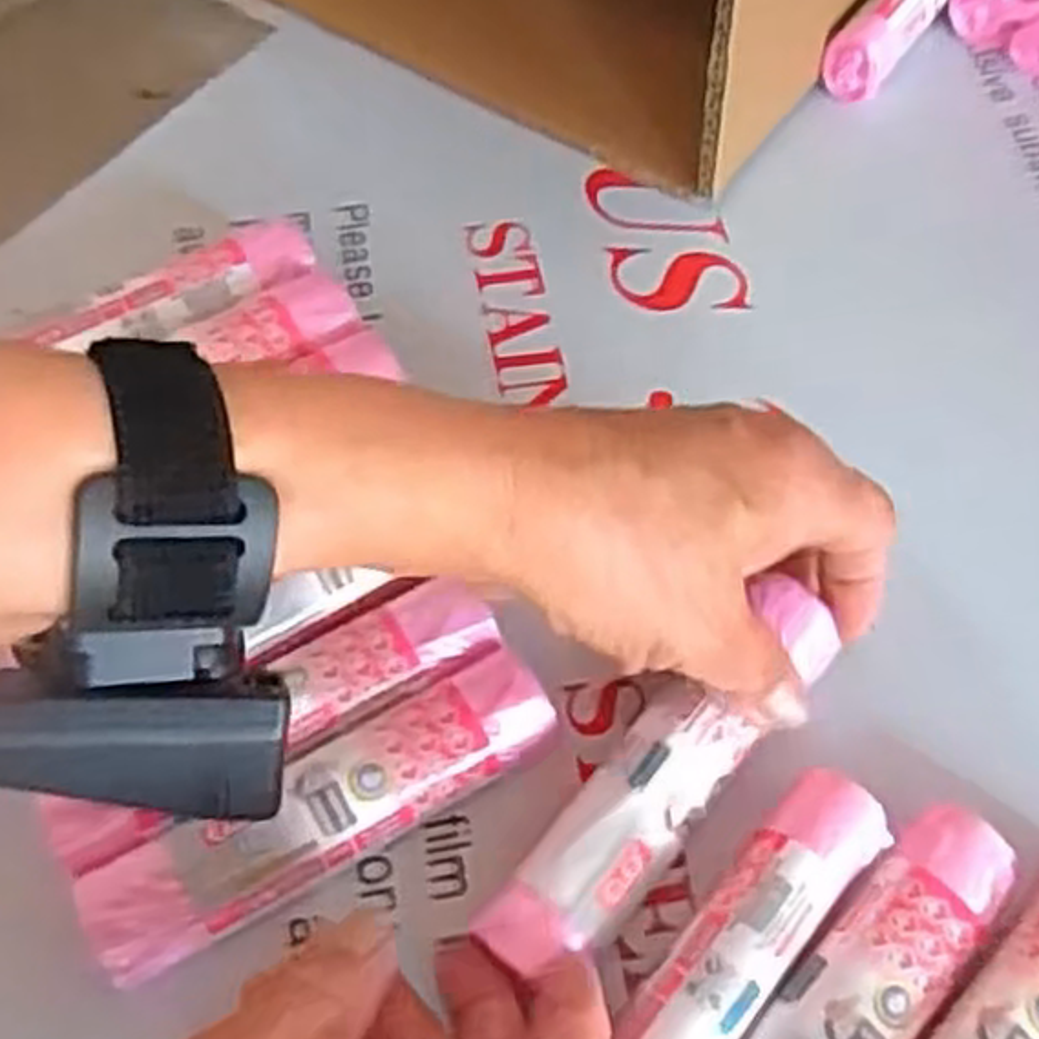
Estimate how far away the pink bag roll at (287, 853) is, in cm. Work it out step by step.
Edges: (88, 944), (543, 693)
Real span ≈ 13.3 cm
Apparent span = √((543 - 88)² + (944 - 693)²) = 520 px
Focal length ≈ 1320 px
Depth = focal length × real span / apparent span = 1320 × 13.3 / 520 = 33.8 cm
